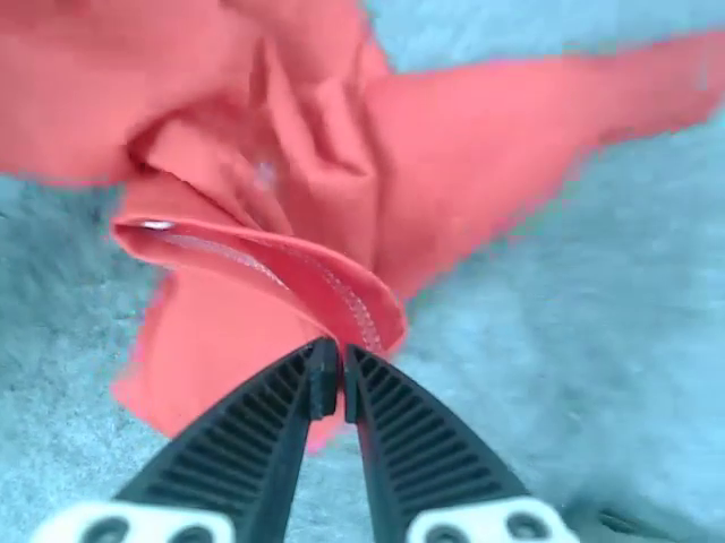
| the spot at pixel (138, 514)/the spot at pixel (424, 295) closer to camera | the spot at pixel (138, 514) |
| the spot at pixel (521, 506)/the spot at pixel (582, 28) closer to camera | the spot at pixel (521, 506) |
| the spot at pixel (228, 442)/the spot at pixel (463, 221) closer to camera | the spot at pixel (228, 442) |
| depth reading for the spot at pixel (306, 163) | 20 centimeters |
